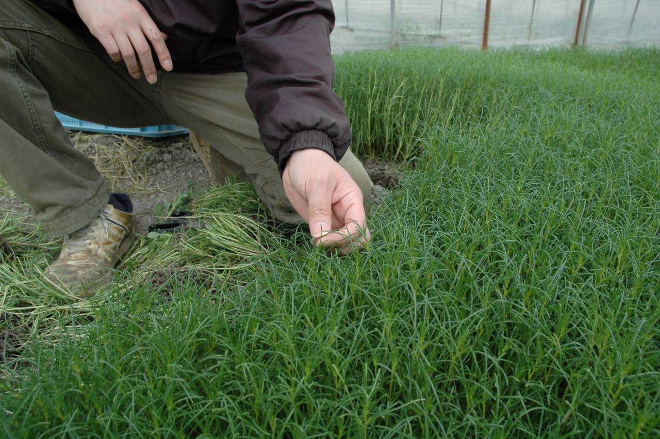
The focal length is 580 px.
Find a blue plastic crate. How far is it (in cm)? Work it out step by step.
Location: (115, 130)
Endpoints: (58, 118), (186, 132)
Size in the image = √((186 - 58)² + (132 - 118)²) = 129 px
Actual size ≈ 40.9 cm
Distance = focal length × actual size / size in the image = 580 × 40.9 / 129 = 183.9 cm
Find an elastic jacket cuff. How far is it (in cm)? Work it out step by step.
Location: (304, 144)
Endpoints: (279, 153), (329, 138)
Size in the image = √((329 - 279)² + (153 - 138)²) = 52 px
Actual size ≈ 9.1 cm
Distance = focal length × actual size / size in the image = 580 × 9.1 / 52 = 101.5 cm
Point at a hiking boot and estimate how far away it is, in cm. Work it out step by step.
Location: (93, 250)
Endpoints: (63, 287), (131, 205)
Size in the image = √((131 - 63)² + (287 - 205)²) = 107 px
Actual size ≈ 21.4 cm
Distance = focal length × actual size / size in the image = 580 × 21.4 / 107 = 116.0 cm
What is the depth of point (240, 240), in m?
1.238
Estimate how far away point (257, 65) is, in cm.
111.4
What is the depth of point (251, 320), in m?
0.856
